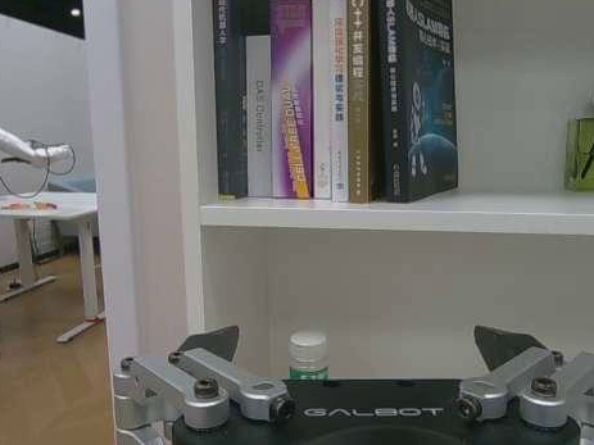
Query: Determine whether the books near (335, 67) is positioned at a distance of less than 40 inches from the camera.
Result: yep
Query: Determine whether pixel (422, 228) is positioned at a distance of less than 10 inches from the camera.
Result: nope
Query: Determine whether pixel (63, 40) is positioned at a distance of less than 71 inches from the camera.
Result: nope
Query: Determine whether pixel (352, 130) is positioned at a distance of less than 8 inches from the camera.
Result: nope
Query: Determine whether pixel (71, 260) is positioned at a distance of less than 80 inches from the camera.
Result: nope
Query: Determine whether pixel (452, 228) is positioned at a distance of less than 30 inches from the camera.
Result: yep
